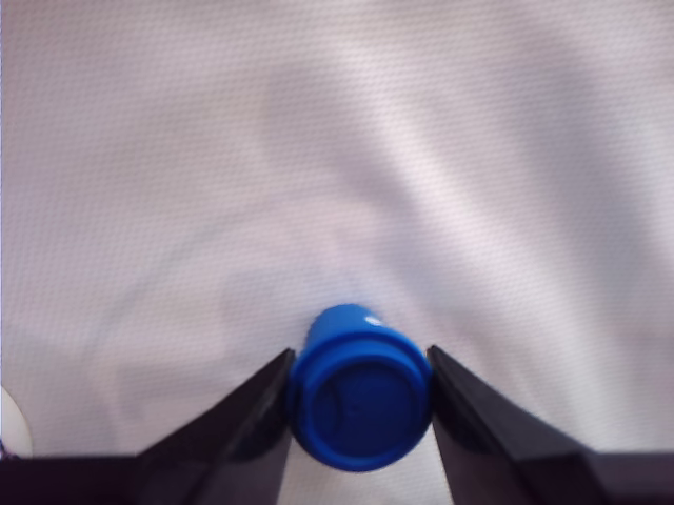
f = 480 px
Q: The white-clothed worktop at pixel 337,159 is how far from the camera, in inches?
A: 5.6 in
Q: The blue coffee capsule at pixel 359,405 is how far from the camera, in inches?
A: 4.2 in
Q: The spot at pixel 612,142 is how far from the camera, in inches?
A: 5.9 in
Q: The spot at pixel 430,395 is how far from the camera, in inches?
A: 4.4 in
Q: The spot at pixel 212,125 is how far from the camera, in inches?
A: 5.3 in
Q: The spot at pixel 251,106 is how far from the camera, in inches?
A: 5.3 in
